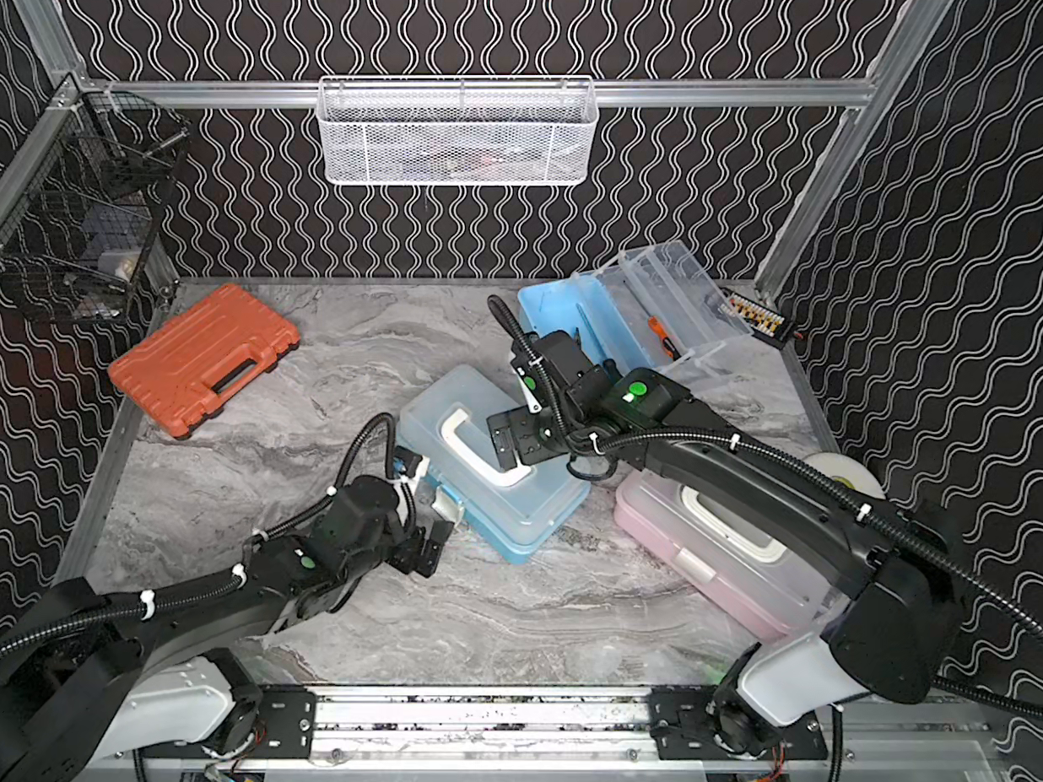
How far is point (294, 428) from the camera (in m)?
1.021
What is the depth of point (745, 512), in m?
0.583
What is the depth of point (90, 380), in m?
1.016
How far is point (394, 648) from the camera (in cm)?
81.8
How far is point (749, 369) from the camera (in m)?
1.092
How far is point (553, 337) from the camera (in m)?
0.613
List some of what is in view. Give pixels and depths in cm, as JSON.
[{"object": "red plastic tool case", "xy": [200, 363], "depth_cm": 104.0}, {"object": "orange screwdriver in tray", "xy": [657, 326], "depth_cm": 102.8}, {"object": "screwdriver bit holder box", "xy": [752, 315], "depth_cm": 115.1}, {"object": "black wire basket", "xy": [88, 256], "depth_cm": 86.1}]
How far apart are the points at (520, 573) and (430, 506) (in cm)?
15.7
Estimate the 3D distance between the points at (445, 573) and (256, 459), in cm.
34.2
